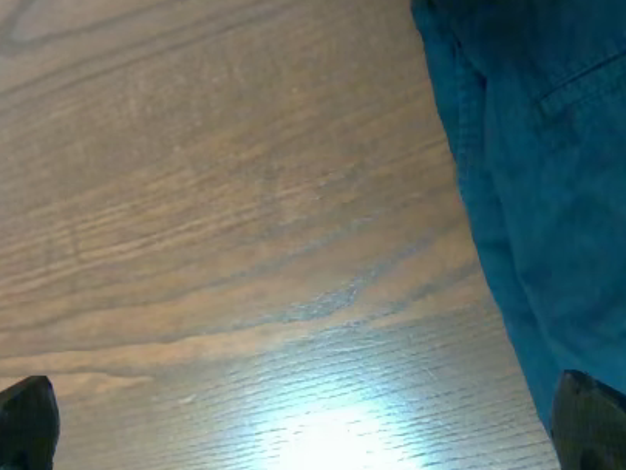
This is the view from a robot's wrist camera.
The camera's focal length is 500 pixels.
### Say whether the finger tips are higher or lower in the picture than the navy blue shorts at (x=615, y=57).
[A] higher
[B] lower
B

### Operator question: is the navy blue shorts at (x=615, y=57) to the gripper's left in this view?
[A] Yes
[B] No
B

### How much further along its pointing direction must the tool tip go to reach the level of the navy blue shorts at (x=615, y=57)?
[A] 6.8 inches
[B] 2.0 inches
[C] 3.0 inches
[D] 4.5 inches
A

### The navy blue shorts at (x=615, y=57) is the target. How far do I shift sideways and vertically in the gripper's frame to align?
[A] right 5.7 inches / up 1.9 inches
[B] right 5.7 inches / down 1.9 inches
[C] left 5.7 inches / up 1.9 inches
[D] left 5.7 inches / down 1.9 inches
A

